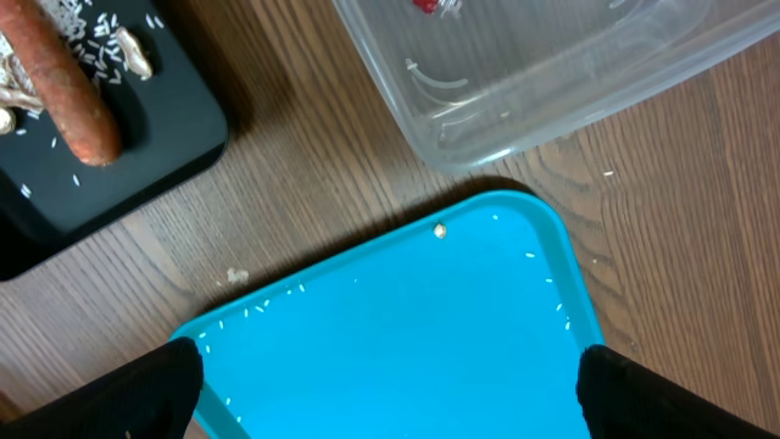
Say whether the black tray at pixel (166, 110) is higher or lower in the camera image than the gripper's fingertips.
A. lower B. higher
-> B
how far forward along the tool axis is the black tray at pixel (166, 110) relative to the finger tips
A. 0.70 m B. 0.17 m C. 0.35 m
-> B
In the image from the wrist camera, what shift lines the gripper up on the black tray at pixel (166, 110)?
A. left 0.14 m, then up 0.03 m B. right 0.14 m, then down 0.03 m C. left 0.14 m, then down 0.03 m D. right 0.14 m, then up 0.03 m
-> A
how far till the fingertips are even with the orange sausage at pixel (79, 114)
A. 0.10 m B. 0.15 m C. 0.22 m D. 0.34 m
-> B
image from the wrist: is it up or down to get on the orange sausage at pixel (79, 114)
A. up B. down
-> A
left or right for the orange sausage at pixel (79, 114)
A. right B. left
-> B
